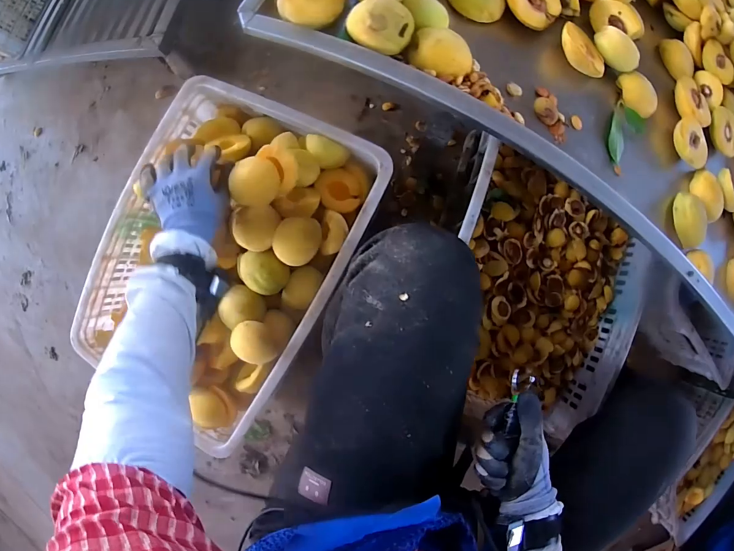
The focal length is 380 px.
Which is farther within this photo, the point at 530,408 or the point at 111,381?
the point at 530,408

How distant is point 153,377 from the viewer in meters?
0.291

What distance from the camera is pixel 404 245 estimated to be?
354mm

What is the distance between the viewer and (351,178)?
21.89 inches

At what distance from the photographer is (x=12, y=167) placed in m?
0.781

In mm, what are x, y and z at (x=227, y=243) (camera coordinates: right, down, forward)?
(-203, -47, 523)

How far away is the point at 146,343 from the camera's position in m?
0.307

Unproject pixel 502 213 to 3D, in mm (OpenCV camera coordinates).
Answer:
(216, -94, 561)

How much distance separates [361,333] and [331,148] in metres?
0.294

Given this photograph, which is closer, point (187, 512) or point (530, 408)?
point (187, 512)

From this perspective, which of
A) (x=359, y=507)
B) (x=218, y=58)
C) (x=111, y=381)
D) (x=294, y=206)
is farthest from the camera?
(x=218, y=58)

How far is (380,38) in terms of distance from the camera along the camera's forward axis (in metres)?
0.315

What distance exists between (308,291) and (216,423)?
0.256 meters

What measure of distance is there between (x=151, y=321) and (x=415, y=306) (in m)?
0.252

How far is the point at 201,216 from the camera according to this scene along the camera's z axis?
0.418 m

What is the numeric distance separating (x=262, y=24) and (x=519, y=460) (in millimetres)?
521

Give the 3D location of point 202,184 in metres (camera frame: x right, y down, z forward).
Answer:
(-0.196, -0.112, 0.417)

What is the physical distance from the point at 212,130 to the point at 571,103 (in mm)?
538

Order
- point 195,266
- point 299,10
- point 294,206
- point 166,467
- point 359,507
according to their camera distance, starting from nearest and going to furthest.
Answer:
point 166,467 < point 299,10 < point 359,507 < point 195,266 < point 294,206

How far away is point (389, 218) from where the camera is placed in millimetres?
772

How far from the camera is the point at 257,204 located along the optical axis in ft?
1.517

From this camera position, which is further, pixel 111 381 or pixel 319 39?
pixel 319 39

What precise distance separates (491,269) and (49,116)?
4.200 ft
